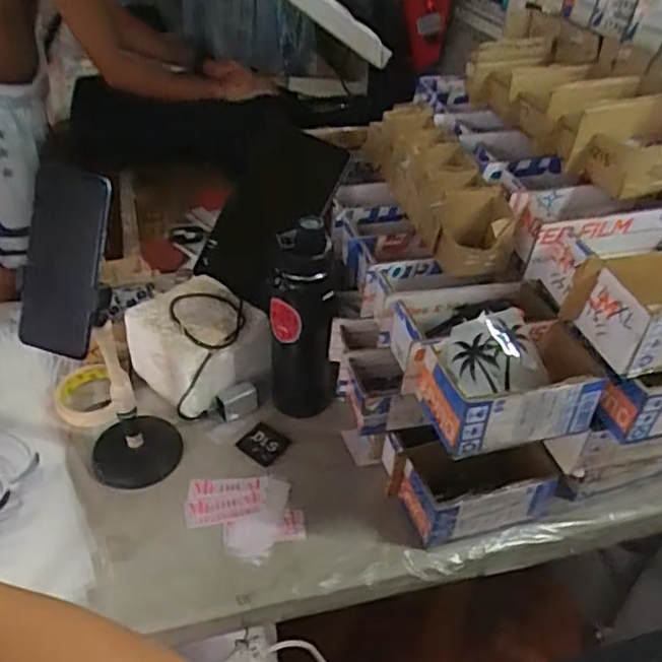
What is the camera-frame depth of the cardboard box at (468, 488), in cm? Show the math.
Edges: (400, 501), (553, 461)
Physical span parallel to the image plane ≈ 18.0 cm
Span in pixels = √((553 − 400)² + (501 − 461)²) = 158 px
Focal length ≈ 650 px
Distance from the camera = focal length × physical span / span in pixels = 650 × 18.0 / 158 = 74.1 cm
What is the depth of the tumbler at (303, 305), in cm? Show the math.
Edges: (302, 218), (308, 418)
Physical span parallel to the image plane ≈ 24.9 cm
Span in pixels = √((308 − 302)² + (418 − 218)²) = 200 px
Distance from the camera = focal length × physical span / span in pixels = 650 × 24.9 / 200 = 80.9 cm
